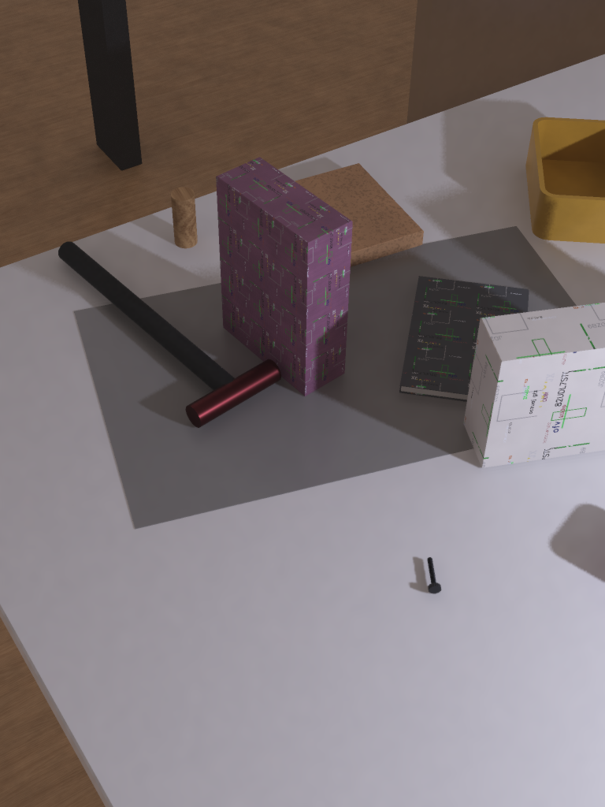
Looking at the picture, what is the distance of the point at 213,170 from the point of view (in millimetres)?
2785

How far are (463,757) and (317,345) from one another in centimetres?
45.3

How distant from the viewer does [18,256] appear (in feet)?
8.331

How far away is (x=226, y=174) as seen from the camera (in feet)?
3.882

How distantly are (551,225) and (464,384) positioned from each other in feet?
1.011

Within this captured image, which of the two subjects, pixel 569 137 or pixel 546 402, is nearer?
pixel 546 402

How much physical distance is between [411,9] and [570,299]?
226.6 cm

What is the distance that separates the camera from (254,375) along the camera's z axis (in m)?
1.235

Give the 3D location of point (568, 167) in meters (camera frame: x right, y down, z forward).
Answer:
(0.362, -0.321, 1.566)

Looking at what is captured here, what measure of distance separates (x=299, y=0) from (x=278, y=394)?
247.5 cm

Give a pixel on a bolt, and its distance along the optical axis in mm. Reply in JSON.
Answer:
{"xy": [433, 585], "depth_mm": 1062}

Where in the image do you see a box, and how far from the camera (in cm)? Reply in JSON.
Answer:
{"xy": [284, 273], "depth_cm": 116.3}

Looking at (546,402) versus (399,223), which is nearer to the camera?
(546,402)

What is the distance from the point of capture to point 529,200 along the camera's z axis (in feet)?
4.948

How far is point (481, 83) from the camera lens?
2.904 metres

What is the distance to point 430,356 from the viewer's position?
1281 mm

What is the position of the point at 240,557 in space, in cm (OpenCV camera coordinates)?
(-5.9, 14.7, 109.6)

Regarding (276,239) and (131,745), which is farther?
(276,239)

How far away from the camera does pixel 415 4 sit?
341.4 centimetres
